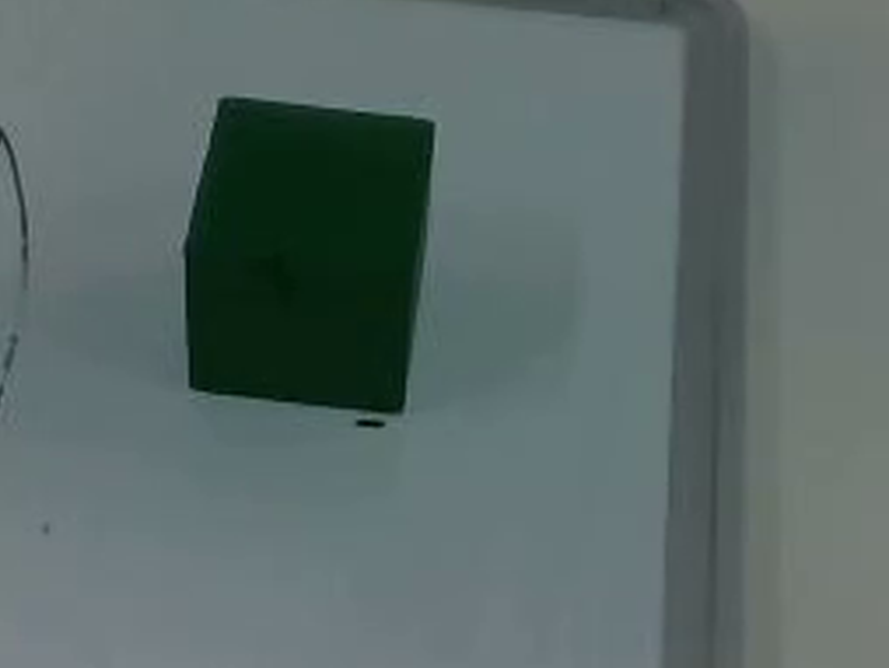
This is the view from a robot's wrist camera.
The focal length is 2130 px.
Question: How much jaw opening does the green cube at column 306, row 250 require?
Answer: 5.0 cm

Question: What's the depth of the green cube at column 306, row 250 in this frame?
Answer: 44.6 cm

